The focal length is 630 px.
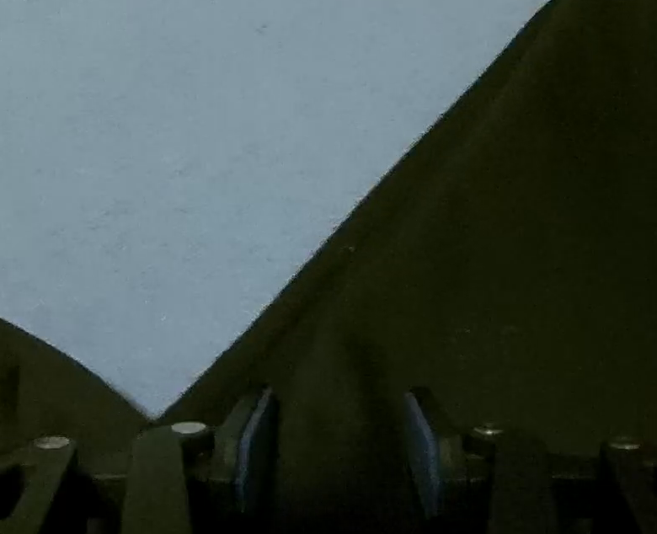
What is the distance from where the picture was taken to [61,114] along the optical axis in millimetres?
194

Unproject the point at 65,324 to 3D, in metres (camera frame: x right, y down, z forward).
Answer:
(-0.075, 0.017, 0.167)

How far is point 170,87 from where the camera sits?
205 millimetres

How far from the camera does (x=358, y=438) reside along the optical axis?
0.155m

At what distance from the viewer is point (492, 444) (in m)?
0.097

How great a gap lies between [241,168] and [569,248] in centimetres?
10.9

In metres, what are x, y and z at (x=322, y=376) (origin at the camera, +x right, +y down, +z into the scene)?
(-0.002, 0.028, 0.161)

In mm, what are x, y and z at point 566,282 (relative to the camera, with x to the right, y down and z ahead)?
(75, 5, 188)

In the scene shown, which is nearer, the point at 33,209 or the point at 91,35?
the point at 33,209

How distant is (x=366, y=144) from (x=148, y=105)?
7.6cm

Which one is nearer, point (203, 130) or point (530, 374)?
point (530, 374)

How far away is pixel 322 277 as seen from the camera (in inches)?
6.93

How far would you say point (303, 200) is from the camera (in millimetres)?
196

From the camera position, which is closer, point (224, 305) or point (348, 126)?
point (224, 305)

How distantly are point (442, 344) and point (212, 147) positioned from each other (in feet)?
0.315

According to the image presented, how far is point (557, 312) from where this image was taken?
0.603ft

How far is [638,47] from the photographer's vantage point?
23.5 centimetres

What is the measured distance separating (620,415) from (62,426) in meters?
0.156

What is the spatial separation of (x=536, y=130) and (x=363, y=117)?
0.199 ft

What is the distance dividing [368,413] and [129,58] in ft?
0.484

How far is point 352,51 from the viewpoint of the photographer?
22.5cm
